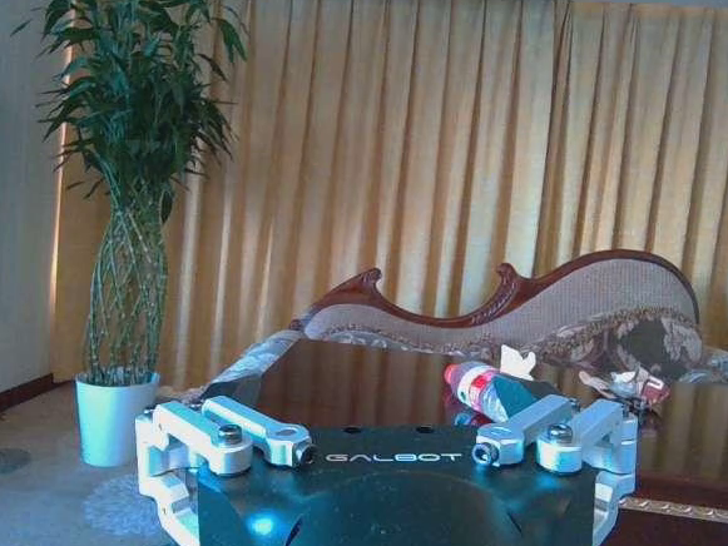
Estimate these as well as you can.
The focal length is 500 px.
**Question:** If you stretched a string from the bottle seen at [483, 390] straight to the surface at [275, 236], how long would it be? Reply in plain English.
**Answer:** Around 2.20m.

**Question:** distance from camera to the bottle seen at [483, 390]? Reply in plain English.
**Answer:** Estimated at 0.63m.

**Question:** What's the camera's distance to the surface at [275, 236]? Reply in plain English.
**Answer:** It's 2.70m away.

**Question:** Tell me how far into the scene the surface at [272, 193] sits, measured from the camera. Reply in plain English.
**Answer:** Around 2.68m.

**Question:** From where the camera sits, does the surface at [59, 207] lie nearer than the surface at [693, 348]?
**Answer:** no

**Question:** distance from camera to the surface at [311, 301]? Reply in plain English.
**Answer:** The camera is 2.70m from the surface at [311, 301].

